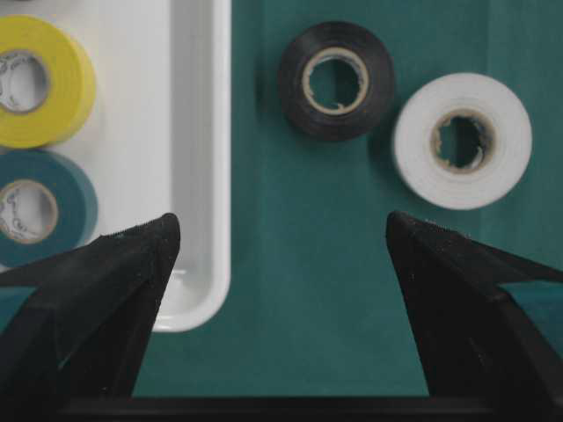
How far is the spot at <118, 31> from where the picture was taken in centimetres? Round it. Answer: 33
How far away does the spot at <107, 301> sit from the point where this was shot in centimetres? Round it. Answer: 12
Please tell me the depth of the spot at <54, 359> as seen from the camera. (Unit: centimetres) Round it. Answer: 9
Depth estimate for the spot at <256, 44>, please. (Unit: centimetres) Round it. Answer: 33
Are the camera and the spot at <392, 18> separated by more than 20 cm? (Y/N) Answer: Y
